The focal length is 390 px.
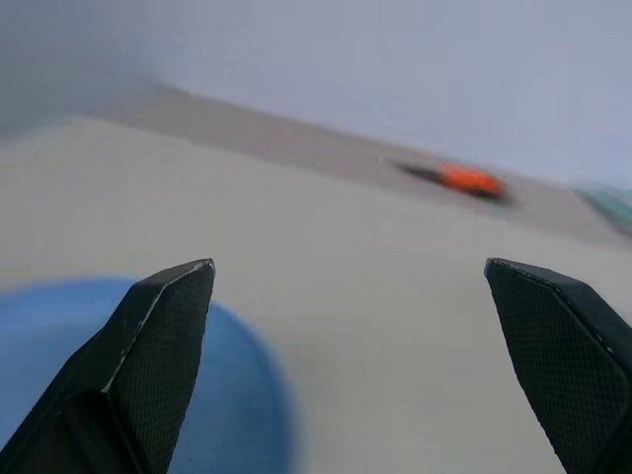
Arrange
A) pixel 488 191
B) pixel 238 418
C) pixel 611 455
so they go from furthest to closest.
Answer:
1. pixel 488 191
2. pixel 238 418
3. pixel 611 455

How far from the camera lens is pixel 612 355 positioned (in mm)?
60

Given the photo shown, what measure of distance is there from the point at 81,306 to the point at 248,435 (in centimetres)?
11.5

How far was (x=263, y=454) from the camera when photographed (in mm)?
163

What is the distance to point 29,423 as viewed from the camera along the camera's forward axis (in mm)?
55

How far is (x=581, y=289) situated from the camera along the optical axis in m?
0.07

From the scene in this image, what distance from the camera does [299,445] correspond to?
177mm

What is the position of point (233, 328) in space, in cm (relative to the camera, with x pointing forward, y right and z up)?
(21.3, -4.5, -4.9)

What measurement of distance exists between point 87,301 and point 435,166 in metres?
0.50

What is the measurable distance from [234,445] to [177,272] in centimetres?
11.3

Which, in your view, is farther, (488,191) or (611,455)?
(488,191)

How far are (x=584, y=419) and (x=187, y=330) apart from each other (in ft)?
0.25

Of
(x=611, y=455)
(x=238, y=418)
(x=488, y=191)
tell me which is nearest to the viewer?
(x=611, y=455)

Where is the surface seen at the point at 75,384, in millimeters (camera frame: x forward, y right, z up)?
(57, -35, -22)

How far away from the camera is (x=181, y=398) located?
0.08 metres

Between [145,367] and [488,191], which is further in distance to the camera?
[488,191]

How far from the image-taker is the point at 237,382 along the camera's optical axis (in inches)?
7.40

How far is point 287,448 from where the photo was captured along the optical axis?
167mm

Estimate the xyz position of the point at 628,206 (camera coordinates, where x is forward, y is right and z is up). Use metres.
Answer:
(0.566, 0.461, 0.046)

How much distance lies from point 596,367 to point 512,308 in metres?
0.03

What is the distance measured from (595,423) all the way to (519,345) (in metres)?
0.02

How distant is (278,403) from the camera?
0.18 metres

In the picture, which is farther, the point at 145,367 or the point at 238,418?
the point at 238,418
